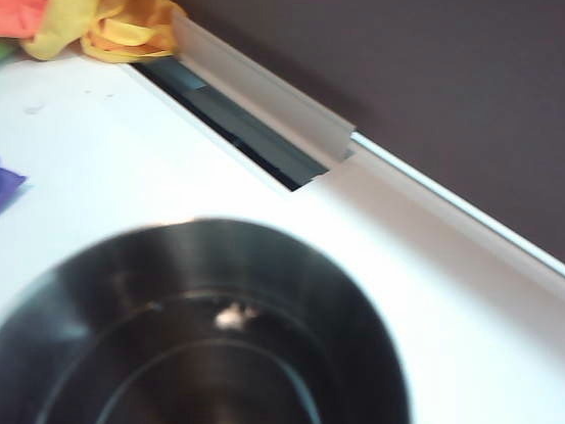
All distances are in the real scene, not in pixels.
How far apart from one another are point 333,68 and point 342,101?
1.65 inches

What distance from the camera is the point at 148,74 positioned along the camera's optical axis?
68.1 cm

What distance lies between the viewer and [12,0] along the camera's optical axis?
24.94 inches

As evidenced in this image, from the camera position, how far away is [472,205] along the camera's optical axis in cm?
52.5

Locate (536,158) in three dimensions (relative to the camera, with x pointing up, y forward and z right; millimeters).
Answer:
(50, 442, 241)

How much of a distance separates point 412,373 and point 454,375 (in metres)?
0.037

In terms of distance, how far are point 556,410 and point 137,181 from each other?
46.0 cm

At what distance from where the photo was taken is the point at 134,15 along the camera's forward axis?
717 millimetres

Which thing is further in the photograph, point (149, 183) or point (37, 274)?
point (149, 183)

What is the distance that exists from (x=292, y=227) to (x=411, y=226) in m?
0.135

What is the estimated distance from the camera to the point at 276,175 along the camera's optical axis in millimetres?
557

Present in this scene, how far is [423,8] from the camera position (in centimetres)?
45.2

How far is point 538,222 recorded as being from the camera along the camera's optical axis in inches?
18.61

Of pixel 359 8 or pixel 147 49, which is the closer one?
pixel 359 8

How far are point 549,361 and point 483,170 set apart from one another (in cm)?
19.3

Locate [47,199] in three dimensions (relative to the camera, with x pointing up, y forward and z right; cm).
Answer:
(1.3, 49.0, -24.7)

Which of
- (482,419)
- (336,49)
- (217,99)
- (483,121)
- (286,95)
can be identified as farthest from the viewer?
(217,99)

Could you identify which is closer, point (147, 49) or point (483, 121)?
point (483, 121)

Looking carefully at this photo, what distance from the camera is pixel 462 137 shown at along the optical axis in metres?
0.489

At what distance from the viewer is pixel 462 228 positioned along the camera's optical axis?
52.9 centimetres

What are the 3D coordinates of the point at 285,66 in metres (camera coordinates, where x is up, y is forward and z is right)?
(0.198, 0.633, 0.004)

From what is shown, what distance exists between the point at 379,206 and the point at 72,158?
360mm

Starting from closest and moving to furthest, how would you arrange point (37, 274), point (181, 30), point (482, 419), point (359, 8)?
1. point (482, 419)
2. point (37, 274)
3. point (359, 8)
4. point (181, 30)
